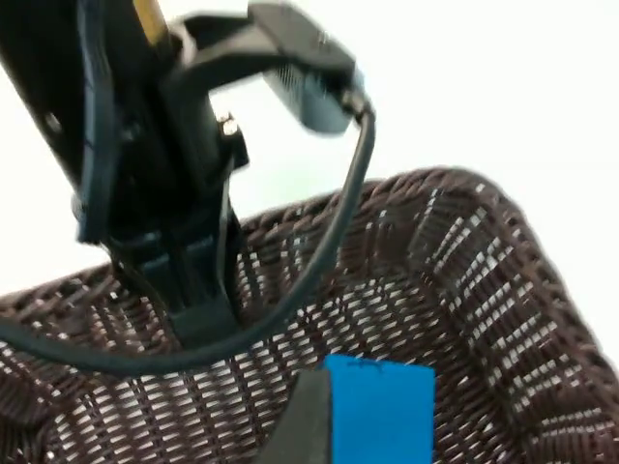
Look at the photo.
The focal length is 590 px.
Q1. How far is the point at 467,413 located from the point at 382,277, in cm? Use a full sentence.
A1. A straight line from the point at 467,413 to the point at 382,277 would be 10.2 cm long.

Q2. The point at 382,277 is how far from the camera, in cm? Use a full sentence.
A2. The estimated depth of the point at 382,277 from the camera is 40.2 cm.

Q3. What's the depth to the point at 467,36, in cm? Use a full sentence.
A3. Seen from the camera, the point at 467,36 lies at a depth of 58.4 cm.

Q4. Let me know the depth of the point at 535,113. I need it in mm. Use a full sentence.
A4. The z-distance from the camera to the point at 535,113 is 545 mm.

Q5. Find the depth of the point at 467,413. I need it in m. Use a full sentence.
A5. Looking through the camera, the point at 467,413 is about 0.375 m away.

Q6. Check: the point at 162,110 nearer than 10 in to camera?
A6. yep

